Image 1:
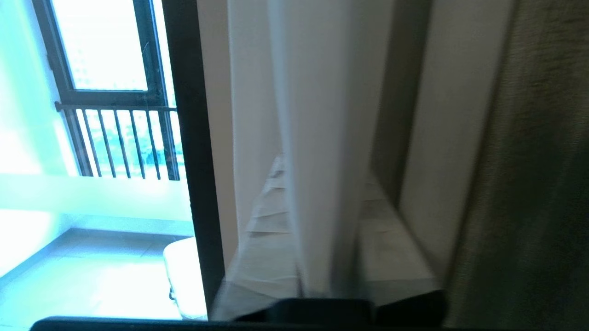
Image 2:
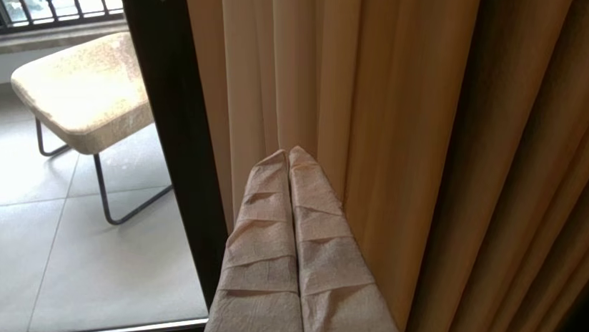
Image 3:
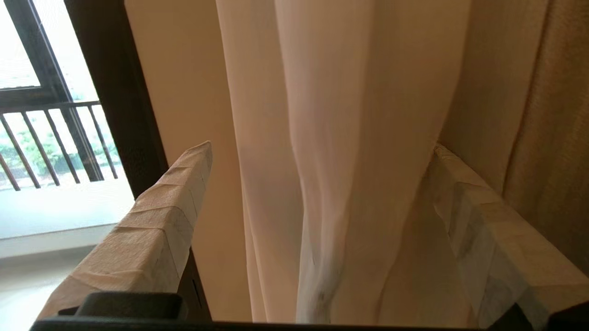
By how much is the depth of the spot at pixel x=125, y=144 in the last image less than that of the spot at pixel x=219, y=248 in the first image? 7.9 cm
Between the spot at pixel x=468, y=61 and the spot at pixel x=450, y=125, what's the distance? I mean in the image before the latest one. 6.8 cm
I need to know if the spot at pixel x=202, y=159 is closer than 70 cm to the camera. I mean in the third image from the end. Yes
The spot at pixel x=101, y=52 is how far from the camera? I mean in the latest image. 34.1 cm
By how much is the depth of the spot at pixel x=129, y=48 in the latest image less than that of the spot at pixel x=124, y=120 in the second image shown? 99.8 cm
